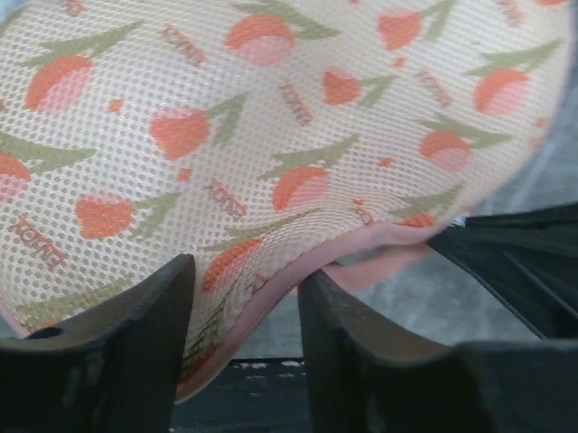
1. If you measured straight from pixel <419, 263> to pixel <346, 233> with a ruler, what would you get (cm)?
13.6 centimetres.
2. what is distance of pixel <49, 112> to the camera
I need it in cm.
14.5 centimetres.
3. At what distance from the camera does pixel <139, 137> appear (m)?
0.150 metres.
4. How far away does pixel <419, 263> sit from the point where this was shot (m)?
0.265 metres.
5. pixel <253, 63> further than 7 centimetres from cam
Yes.
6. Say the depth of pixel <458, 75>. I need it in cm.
18.9 centimetres.
